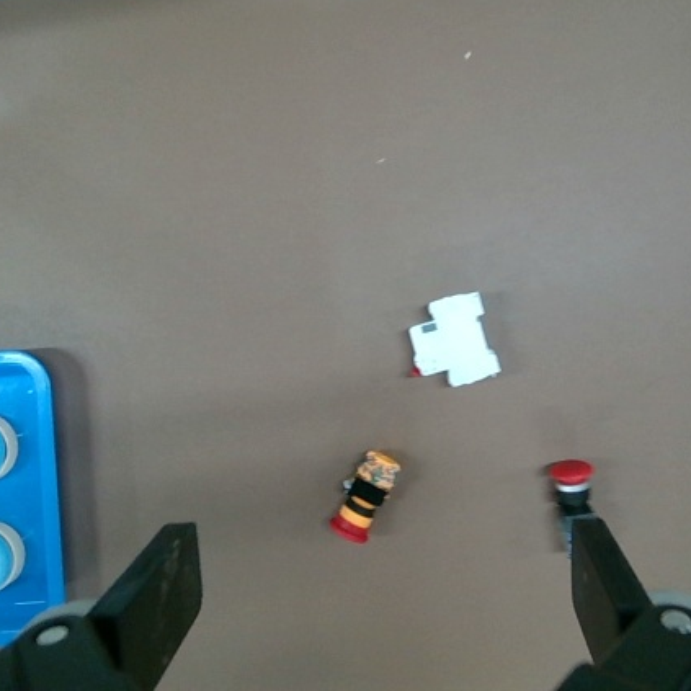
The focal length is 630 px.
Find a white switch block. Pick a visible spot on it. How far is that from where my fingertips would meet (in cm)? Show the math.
Where the fingertips would meet: at (385, 531), depth ≈ 16.4 cm
White switch block: at (450, 343), depth ≈ 55.5 cm
Ahead = object depth − fingertip depth = 55.5 − 16.4 = 39.1 cm
Right of the fingertips ≈ 3.1 cm
Down from the fingertips ≈ -2.3 cm
Total distance = √(ahead² + right² + down²) = √(39.1² + 3.1² + (-2.3)²) = 39.3 cm
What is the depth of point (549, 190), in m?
0.589
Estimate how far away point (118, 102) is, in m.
0.599
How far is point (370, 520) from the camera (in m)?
0.561
